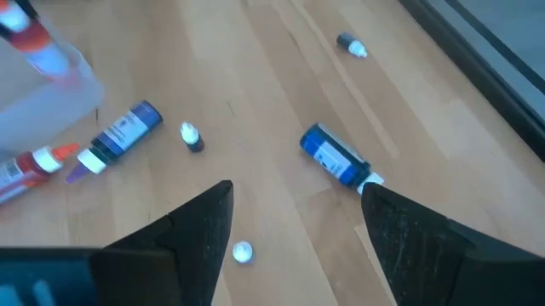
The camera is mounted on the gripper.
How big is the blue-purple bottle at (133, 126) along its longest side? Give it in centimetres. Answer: approx. 12.1cm
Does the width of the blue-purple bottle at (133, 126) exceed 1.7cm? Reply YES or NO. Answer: YES
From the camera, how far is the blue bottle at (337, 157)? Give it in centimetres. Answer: approx. 29.0cm
